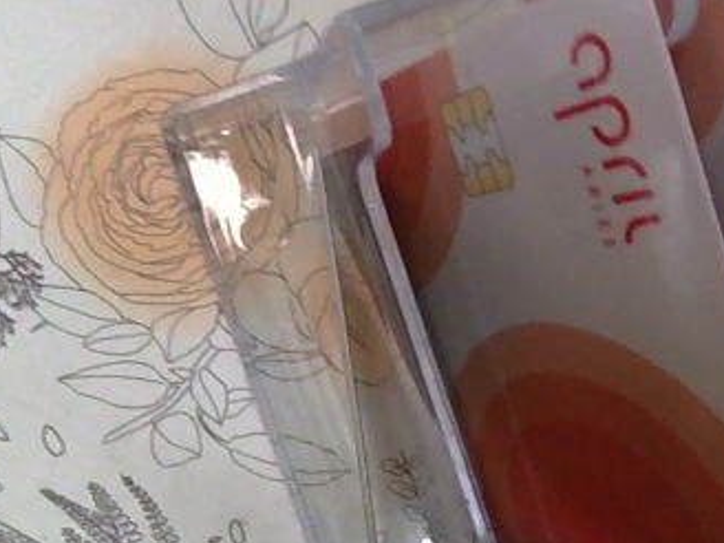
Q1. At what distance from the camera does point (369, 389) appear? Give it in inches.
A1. Roughly 5.7 in.

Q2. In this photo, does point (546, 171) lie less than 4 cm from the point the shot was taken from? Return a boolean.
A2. False

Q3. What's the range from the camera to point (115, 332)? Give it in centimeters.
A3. The depth is 14.4 cm.

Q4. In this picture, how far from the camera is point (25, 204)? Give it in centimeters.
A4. I'd say 14.2 cm.

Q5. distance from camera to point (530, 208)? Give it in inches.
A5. Maybe 3.3 in.

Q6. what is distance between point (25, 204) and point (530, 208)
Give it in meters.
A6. It comes to 0.092 m.

